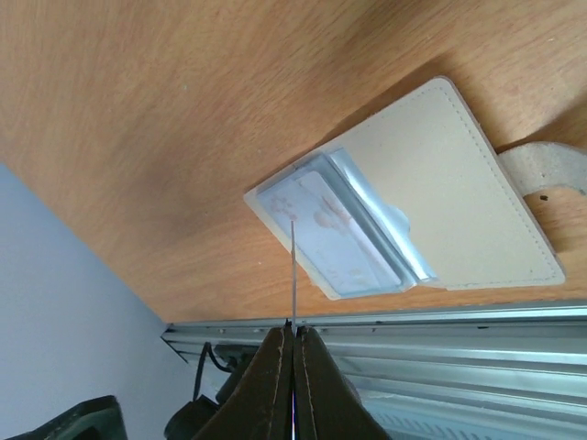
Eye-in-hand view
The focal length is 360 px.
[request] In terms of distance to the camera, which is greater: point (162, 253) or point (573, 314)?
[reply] point (162, 253)
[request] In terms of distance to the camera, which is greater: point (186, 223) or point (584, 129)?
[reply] point (186, 223)
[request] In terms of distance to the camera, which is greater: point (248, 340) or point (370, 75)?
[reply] point (248, 340)
